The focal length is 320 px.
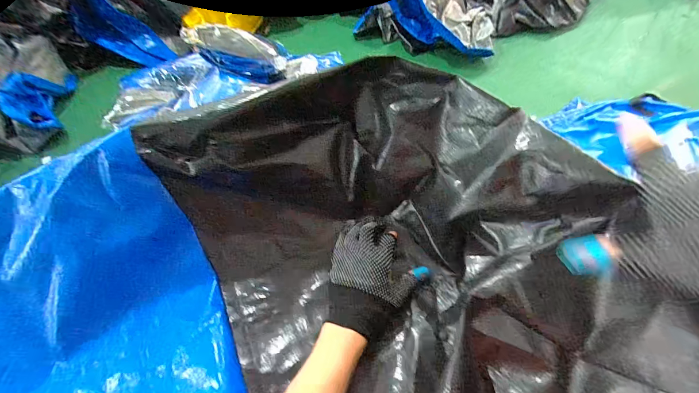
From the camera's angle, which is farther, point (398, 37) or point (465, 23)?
point (398, 37)

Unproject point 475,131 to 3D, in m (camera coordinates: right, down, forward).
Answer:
(0.149, -0.077, 0.383)

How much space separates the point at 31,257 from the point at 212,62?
2.342 ft

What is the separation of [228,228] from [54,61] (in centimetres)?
225.8

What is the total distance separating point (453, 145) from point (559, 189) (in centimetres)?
13.2

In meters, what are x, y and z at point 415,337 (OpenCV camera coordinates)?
(0.077, 0.166, 0.380)

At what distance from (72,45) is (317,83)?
2.377 metres

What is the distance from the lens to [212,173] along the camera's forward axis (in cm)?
43.0

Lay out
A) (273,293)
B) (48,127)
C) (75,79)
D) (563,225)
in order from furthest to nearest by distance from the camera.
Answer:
(75,79), (48,127), (273,293), (563,225)

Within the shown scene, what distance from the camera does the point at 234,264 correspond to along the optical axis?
450 mm

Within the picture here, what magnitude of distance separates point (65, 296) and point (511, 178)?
57.0cm

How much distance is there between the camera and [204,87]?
961mm

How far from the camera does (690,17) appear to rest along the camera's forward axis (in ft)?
5.219

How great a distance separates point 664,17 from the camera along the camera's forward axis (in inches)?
64.74

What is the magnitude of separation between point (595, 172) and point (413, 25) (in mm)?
1630

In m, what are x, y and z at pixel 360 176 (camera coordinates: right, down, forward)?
(0.016, -0.028, 0.457)

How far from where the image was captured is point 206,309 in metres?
0.419

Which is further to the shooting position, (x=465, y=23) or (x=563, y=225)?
(x=465, y=23)

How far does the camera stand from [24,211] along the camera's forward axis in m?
0.421

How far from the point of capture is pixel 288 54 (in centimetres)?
111.6

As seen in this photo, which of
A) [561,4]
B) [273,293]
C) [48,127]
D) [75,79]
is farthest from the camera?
[75,79]

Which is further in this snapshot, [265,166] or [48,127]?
[48,127]

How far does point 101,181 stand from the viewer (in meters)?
0.416
